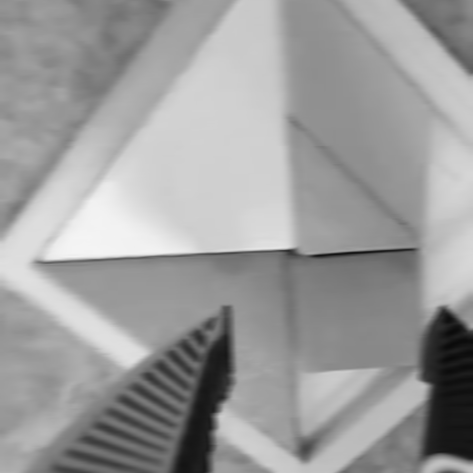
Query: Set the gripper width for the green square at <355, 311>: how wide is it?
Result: 3.7 centimetres.
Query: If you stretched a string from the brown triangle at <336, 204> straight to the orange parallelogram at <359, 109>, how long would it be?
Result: 2.5 centimetres.
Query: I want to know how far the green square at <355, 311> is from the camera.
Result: 14.8 centimetres.
